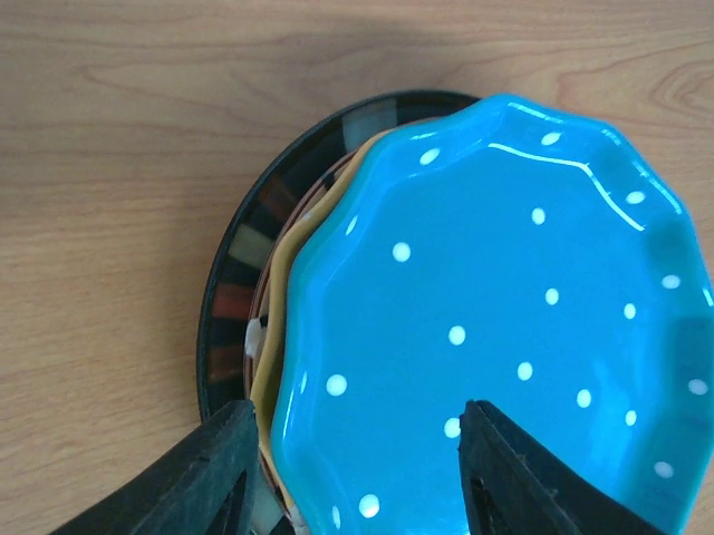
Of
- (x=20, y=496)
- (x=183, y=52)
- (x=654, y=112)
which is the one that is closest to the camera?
(x=20, y=496)

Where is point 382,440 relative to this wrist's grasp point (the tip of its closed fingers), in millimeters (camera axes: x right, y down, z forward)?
(8, 24, 53)

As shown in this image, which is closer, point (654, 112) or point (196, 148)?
point (196, 148)

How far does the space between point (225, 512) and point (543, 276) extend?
0.475 ft

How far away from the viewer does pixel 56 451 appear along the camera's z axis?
0.495ft

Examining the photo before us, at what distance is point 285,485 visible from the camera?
0.128 m

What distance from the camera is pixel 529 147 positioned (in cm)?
16.9

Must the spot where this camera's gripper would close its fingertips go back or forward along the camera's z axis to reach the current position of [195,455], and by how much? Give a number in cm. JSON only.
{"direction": "back", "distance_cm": 2.7}

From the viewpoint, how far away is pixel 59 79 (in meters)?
0.152

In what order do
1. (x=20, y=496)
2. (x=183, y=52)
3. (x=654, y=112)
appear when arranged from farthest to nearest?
(x=654, y=112) → (x=183, y=52) → (x=20, y=496)

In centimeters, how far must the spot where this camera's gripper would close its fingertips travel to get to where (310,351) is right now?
4.3

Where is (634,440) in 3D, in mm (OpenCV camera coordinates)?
(124, 76, 190)

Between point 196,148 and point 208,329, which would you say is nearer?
point 208,329

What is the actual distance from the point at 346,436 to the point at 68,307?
0.352 feet

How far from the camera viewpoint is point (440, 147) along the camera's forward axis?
15.1 cm

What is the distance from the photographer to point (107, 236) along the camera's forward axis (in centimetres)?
15.8

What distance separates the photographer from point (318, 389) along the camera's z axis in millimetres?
140

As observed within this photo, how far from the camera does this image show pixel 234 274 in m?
0.150

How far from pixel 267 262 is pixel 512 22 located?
0.661ft

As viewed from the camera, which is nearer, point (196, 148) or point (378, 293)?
point (378, 293)

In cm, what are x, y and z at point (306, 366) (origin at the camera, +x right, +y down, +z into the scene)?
(-1.4, 2.9, 13.2)

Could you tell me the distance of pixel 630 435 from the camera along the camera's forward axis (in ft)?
0.623

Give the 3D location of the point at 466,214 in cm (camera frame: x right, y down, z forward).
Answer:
(4.2, -2.0, 16.3)

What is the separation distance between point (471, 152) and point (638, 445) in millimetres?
149

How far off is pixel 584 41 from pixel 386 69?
0.146 m

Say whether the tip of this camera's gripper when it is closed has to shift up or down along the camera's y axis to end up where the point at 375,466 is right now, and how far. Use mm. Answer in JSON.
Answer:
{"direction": "down", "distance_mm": 32}

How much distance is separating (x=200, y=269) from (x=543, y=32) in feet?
0.767
